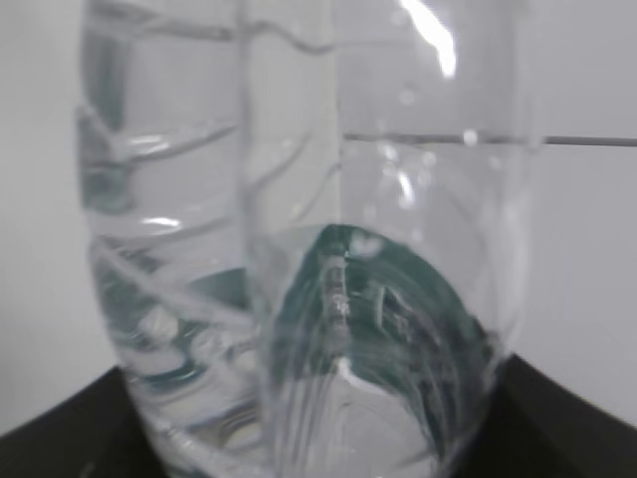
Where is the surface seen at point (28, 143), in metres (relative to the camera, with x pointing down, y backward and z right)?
(-0.042, -0.272, -0.161)

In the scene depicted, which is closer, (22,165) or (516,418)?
(516,418)

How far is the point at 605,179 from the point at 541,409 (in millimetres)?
207

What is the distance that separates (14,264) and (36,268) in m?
0.018

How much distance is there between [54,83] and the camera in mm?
295

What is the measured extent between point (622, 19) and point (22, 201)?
12.82 inches

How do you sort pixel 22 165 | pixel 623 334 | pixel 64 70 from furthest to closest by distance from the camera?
1. pixel 64 70
2. pixel 22 165
3. pixel 623 334

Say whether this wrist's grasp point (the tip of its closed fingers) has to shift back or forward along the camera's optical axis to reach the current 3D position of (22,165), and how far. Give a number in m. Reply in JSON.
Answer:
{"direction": "forward", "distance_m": 0.146}

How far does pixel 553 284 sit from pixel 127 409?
22.5 cm

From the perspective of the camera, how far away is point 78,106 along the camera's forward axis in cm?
31.5

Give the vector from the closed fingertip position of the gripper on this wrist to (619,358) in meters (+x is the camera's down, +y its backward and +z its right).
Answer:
(0.039, -0.108, 0.140)

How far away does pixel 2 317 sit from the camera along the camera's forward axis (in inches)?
9.87

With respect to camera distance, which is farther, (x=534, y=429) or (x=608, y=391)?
(x=608, y=391)

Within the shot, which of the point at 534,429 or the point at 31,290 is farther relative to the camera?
the point at 31,290

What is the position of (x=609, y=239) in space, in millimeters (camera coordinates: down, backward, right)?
(9, -237, 139)

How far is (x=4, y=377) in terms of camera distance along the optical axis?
25.1 cm

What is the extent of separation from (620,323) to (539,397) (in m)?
0.189

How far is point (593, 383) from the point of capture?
235 mm

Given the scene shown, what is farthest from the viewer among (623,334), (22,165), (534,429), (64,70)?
(64,70)

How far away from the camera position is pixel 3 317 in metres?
0.252

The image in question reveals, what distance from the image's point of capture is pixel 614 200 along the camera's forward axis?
9.41 inches

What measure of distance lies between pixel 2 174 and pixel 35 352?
100 millimetres

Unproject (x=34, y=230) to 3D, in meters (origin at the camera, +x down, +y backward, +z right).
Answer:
(0.005, -0.276, -0.160)

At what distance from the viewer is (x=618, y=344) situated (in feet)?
0.756

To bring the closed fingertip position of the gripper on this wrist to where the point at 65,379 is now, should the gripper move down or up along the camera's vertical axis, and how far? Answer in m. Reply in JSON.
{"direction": "down", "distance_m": 0.072}

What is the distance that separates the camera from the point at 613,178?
0.791 feet

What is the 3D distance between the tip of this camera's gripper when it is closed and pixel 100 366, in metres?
0.276
